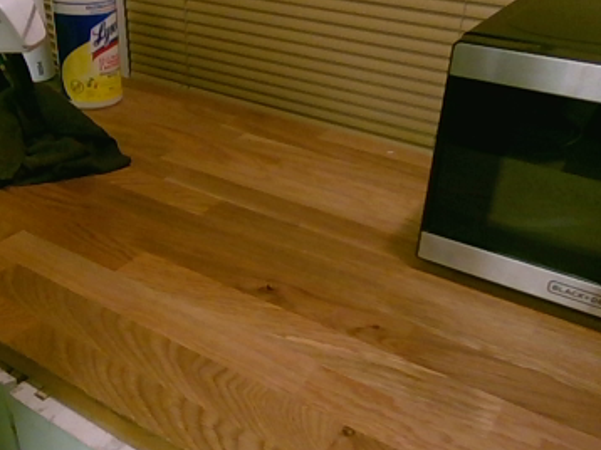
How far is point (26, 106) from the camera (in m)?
0.888
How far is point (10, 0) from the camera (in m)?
0.768
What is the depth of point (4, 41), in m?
0.806
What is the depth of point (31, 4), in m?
0.786
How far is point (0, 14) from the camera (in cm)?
76.6
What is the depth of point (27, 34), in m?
0.785
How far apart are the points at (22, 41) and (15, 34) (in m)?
0.010
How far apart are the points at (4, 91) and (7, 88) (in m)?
0.007
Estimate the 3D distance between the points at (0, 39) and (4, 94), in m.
0.109
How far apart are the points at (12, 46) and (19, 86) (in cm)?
7.5
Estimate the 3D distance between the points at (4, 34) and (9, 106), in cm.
13.5
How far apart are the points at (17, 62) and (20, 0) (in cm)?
9.9
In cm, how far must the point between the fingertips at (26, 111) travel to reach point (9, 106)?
2.3
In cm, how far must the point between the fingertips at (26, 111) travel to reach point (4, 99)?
3.2
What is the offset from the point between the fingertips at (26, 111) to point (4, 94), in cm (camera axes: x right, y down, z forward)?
-2.6, -2.0, -1.4
